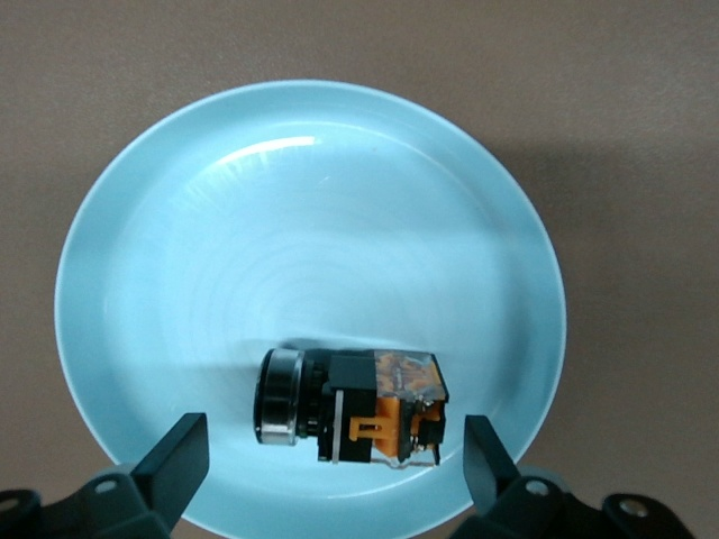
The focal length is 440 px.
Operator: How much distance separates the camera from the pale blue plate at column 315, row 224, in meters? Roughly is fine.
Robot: Roughly 0.16 meters
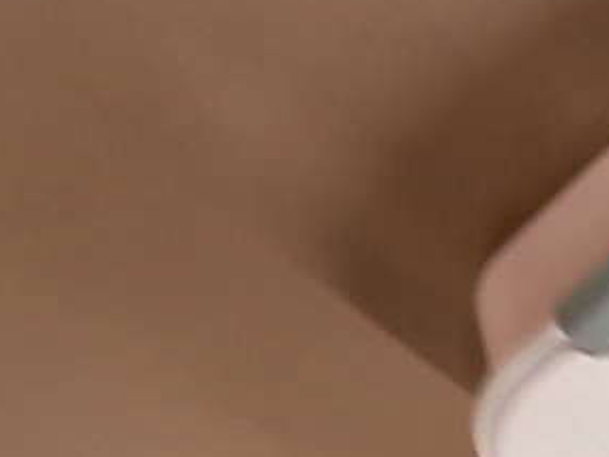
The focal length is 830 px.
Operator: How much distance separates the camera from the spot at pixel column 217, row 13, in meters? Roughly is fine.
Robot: Roughly 0.46 meters
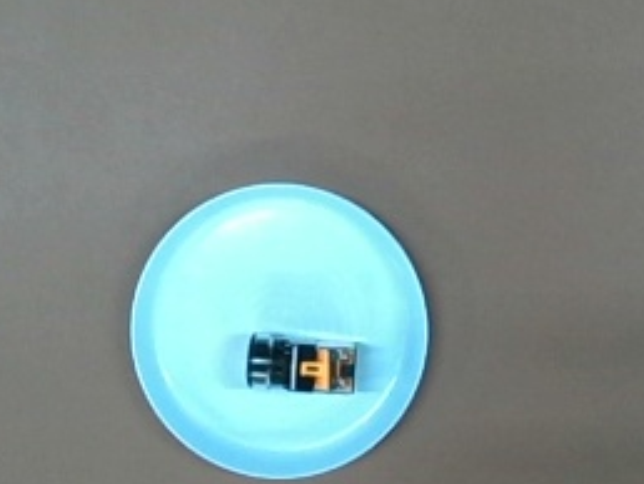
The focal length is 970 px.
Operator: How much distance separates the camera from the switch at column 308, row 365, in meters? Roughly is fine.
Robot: Roughly 0.59 meters
